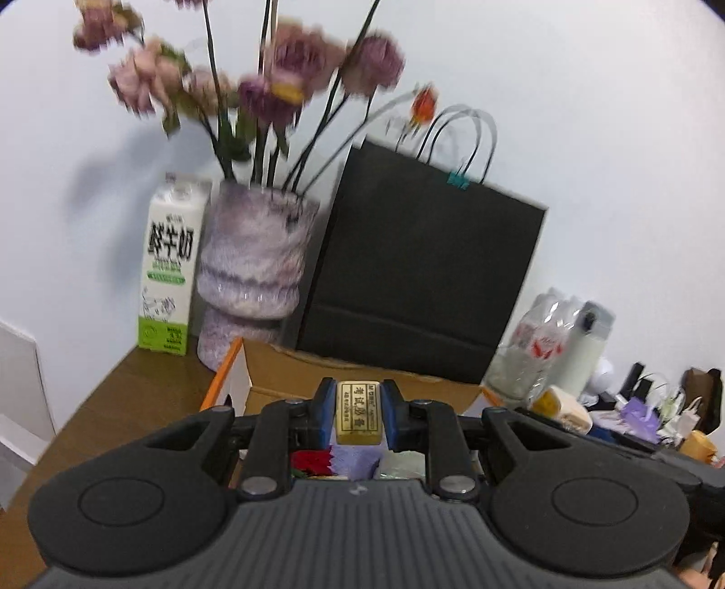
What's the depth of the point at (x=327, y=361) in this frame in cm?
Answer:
40.0 cm
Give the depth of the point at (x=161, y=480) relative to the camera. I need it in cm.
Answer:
5.3 cm
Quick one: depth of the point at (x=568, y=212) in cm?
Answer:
50.7 cm
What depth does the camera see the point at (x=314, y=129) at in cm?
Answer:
42.8 cm
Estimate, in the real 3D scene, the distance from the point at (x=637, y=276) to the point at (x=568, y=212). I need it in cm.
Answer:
27.6 cm
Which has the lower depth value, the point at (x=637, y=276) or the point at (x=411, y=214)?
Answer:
The point at (x=411, y=214)
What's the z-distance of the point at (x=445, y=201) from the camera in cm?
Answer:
38.5 cm
